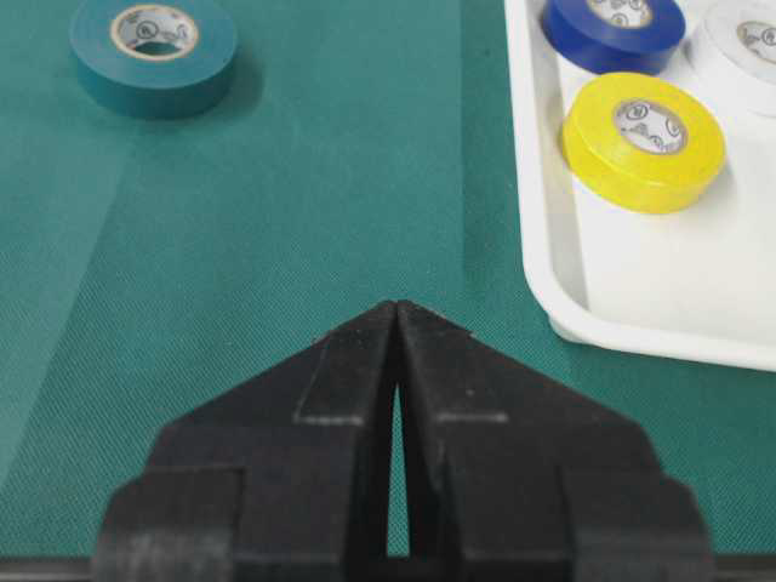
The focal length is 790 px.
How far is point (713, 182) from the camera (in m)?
0.350
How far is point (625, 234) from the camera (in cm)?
32.6
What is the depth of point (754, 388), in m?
0.291
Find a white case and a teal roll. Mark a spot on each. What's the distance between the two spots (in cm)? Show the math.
White case: pixel (642, 278), depth ≈ 31.4 cm
Teal roll: pixel (97, 60), depth ≈ 32.0 cm
Offset in the image plane ≈ 23.7 cm
Depth offset = 32.0 − 31.4 = 0.6 cm
Distance = √(offset in the image plane² + depth offset²) = √(23.7² + 0.6²) = 23.7 cm
